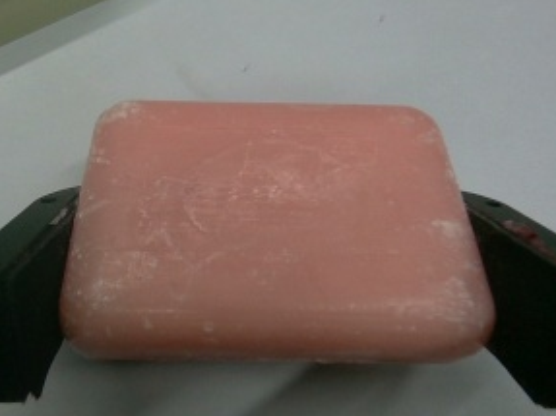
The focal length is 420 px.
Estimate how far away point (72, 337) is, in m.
0.07
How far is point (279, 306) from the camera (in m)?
0.06
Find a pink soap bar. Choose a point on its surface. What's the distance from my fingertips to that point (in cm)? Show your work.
Where the fingertips would meet: pixel (256, 213), depth ≈ 11.4 cm
Pink soap bar: pixel (274, 238), depth ≈ 6.8 cm
Ahead = object depth − fingertip depth = 6.8 − 11.4 = -4.6 cm
Right of the fingertips ≈ -0.1 cm
Down from the fingertips ≈ 0.1 cm
Distance = √(ahead² + right² + down²) = √((-4.6)² + (-0.1)² + 0.1²) = 4.6 cm
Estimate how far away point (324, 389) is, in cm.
9.1
